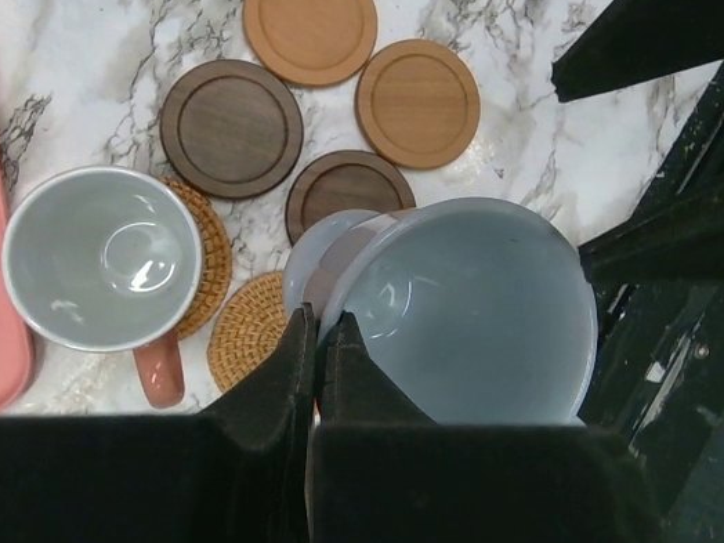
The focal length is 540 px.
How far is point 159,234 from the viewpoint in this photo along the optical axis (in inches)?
12.75

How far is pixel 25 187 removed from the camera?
32.0 cm

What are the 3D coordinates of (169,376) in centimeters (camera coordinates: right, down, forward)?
(-9.2, 5.0, 25.8)

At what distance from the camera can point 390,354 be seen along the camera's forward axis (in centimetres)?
20.1

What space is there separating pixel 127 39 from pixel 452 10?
0.221 meters

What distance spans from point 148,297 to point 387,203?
0.537ft

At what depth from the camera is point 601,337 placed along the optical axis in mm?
419

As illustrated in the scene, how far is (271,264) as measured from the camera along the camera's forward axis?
356 mm

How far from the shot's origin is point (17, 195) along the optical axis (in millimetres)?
319

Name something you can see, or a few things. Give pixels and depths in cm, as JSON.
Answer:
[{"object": "pinkish-brown mug", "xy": [102, 260], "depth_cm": 31.4}]

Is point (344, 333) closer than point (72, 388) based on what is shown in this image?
Yes

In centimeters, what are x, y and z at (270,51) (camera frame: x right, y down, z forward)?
(-6.0, -14.2, 34.4)

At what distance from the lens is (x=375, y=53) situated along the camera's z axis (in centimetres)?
36.6

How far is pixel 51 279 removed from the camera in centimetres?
24.9

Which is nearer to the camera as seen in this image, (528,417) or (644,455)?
(528,417)

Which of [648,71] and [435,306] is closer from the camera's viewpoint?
[648,71]

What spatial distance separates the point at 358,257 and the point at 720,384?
43.1 centimetres

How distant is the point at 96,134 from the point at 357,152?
6.49 inches
